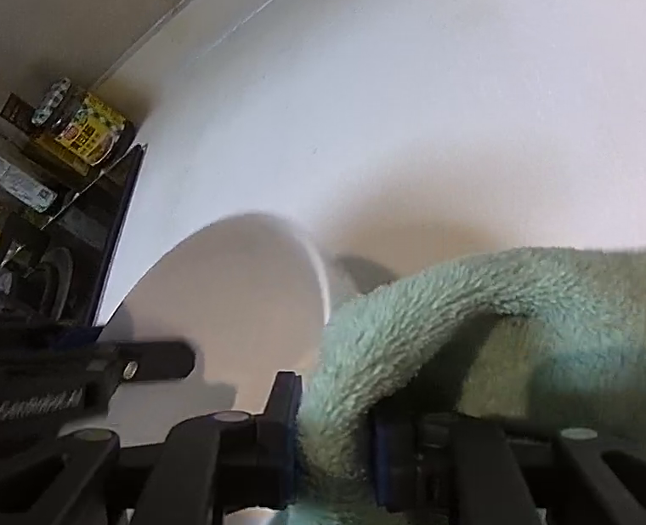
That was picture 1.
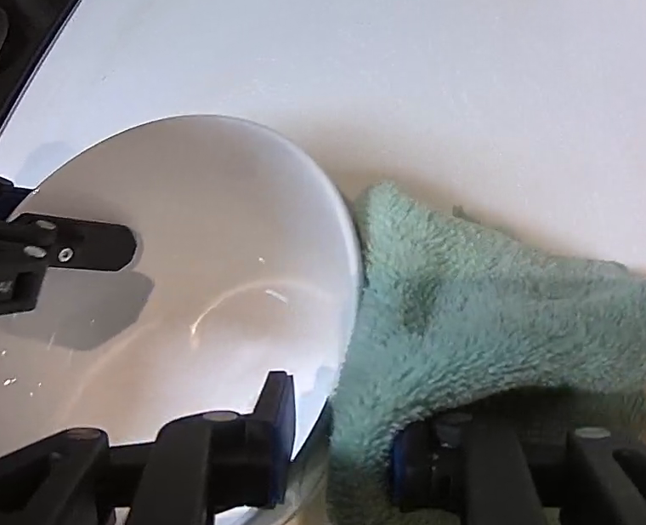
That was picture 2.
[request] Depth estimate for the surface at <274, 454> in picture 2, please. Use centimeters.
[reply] 9.9
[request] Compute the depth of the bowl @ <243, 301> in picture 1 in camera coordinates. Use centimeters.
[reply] 24.9
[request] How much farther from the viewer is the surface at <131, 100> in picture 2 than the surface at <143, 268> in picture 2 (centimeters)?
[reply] 13.6
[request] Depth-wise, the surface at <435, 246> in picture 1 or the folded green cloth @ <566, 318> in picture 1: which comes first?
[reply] folded green cloth @ <566, 318> in picture 1
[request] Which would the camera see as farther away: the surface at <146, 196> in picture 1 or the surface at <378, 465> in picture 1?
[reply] surface at <146, 196> in picture 1
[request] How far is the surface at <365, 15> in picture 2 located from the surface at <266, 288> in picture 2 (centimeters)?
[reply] 18.8
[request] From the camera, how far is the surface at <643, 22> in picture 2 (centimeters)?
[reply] 27.6
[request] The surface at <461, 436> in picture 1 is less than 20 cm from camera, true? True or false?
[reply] True.
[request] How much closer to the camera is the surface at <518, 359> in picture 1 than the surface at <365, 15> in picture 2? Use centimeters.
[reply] 21.7
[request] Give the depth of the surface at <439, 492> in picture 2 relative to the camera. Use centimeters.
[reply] 9.1
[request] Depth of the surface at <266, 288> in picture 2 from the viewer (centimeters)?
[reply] 23.0
